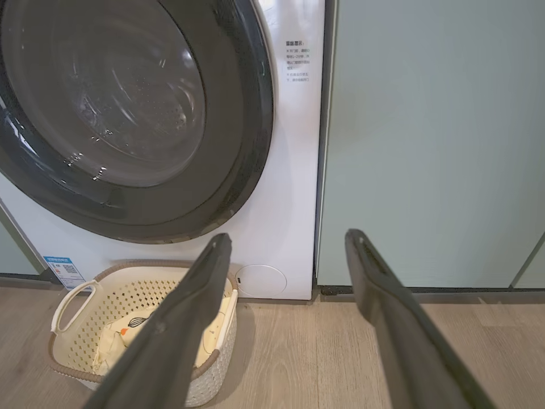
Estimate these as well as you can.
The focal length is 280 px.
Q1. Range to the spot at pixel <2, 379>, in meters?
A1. 0.558

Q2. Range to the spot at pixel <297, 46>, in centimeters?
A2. 33.5

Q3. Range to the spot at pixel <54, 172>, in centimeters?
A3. 46.4

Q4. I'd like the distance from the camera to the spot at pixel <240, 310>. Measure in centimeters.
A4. 64.5

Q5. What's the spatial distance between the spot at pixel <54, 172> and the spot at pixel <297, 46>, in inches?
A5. 16.9

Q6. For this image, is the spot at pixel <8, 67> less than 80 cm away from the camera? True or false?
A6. True

